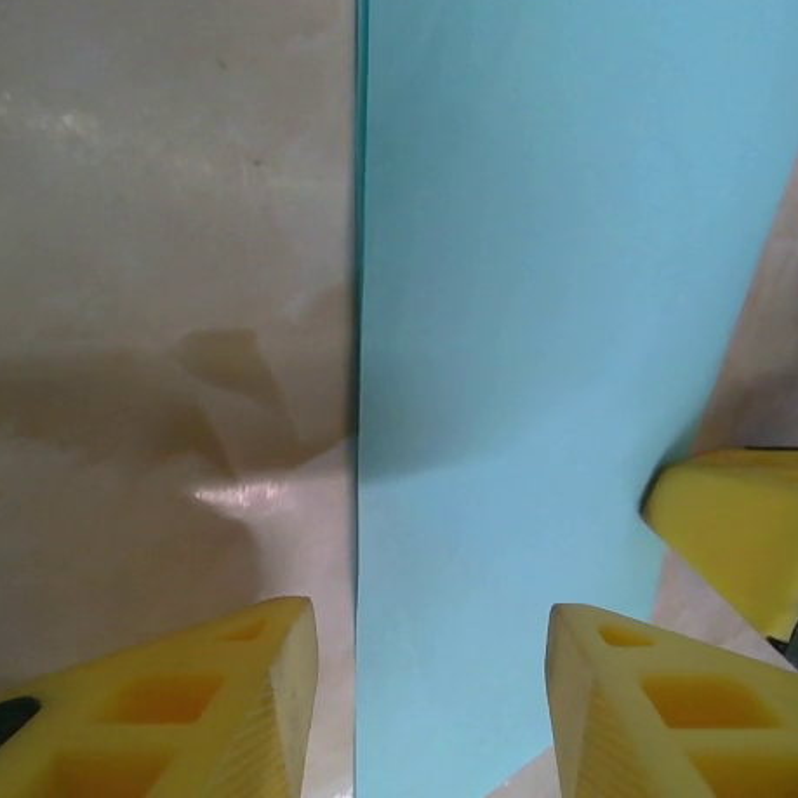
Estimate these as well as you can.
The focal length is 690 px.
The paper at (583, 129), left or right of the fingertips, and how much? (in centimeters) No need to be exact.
right by 2 centimetres
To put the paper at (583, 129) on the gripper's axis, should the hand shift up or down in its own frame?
up
